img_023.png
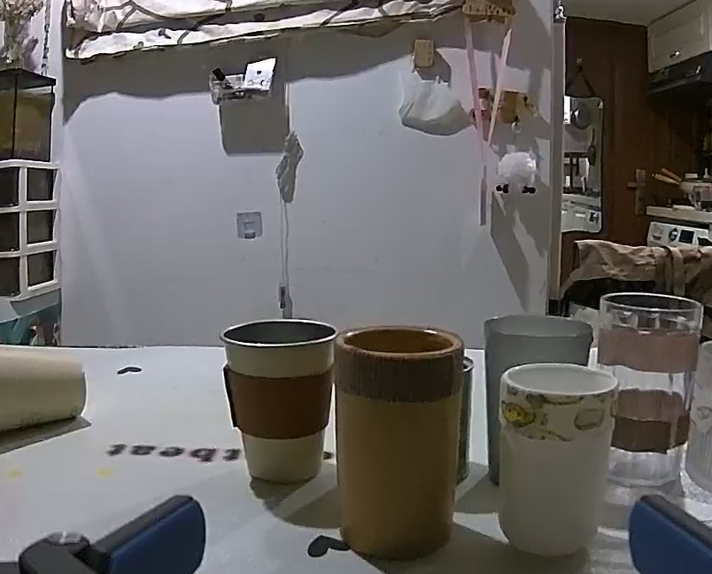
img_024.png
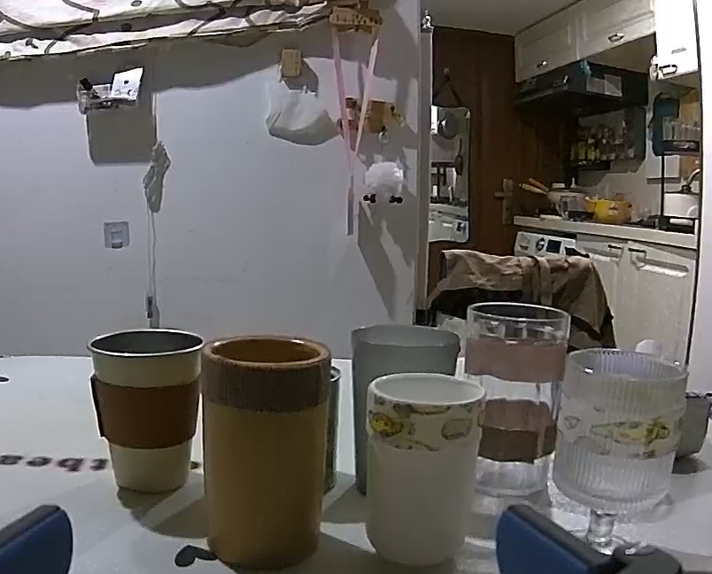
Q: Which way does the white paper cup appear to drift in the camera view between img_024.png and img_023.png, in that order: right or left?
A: Right.
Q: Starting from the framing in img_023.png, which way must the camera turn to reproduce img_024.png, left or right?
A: Right.
